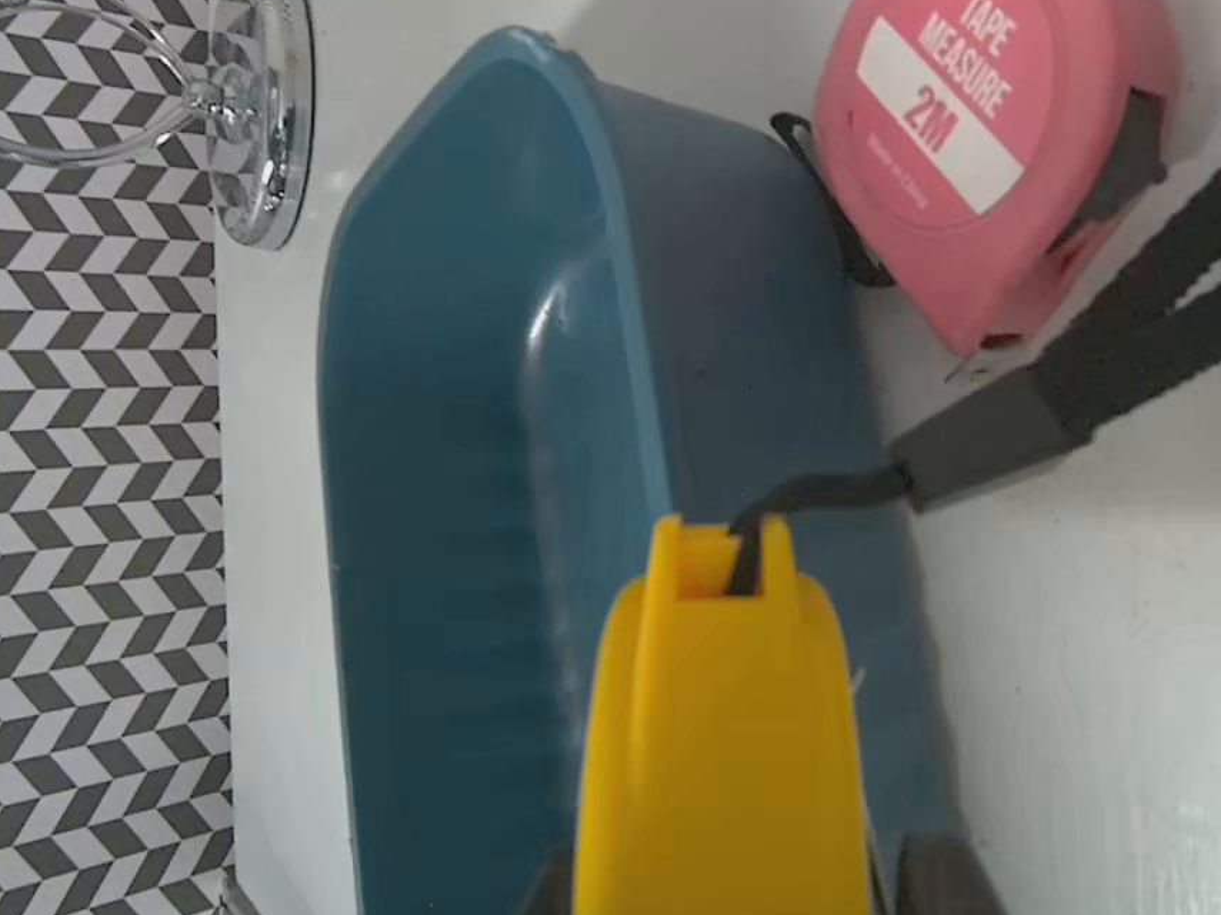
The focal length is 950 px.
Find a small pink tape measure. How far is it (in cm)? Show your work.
Pixel: (1003, 63)
Opposite edges: (853, 5), (1121, 217)
Size in the image = √((1121 − 853)² + (217 − 5)²) = 342 px
Actual size ≈ 5.7 cm
Distance from the camera = focal length × actual size / size in the image = 950 × 5.7 / 342 = 15.8 cm
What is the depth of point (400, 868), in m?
0.240
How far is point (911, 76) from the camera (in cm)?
16.0
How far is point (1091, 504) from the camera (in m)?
0.157
